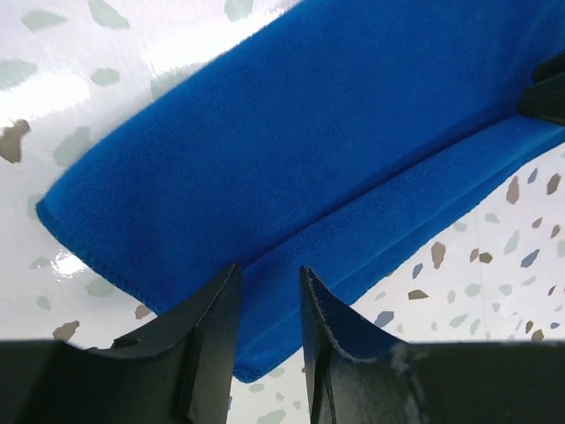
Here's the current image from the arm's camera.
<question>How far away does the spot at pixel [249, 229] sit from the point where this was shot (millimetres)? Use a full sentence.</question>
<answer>Along the camera's viewing axis, the spot at pixel [249, 229] is 172 millimetres out.</answer>
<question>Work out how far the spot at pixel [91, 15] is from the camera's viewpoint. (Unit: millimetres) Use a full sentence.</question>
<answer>The camera sees the spot at pixel [91, 15] at a depth of 141 millimetres.</answer>
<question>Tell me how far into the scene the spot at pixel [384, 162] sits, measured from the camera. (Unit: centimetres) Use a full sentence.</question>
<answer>The z-distance from the camera to the spot at pixel [384, 162] is 18.6 centimetres.</answer>
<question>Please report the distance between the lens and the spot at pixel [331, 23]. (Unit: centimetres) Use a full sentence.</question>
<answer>In this image, the depth of the spot at pixel [331, 23] is roughly 15.5 centimetres.</answer>
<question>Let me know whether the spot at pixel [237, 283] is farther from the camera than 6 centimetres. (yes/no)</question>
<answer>Yes.</answer>
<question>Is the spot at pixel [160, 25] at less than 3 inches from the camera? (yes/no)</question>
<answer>No.</answer>
